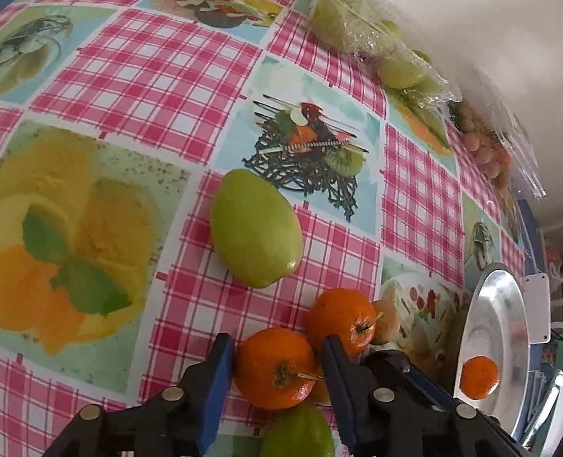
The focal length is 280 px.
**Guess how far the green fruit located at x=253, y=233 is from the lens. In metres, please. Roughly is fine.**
Maybe 0.11m.

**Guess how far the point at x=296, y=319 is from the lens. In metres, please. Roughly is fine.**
Maybe 0.15m.

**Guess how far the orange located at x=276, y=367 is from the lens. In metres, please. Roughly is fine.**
Maybe 0.10m.

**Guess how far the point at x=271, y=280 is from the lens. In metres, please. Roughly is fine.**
Maybe 0.12m.

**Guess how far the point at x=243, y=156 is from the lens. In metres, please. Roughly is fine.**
Maybe 0.16m.

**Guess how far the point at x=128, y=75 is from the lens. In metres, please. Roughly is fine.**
Maybe 0.14m.

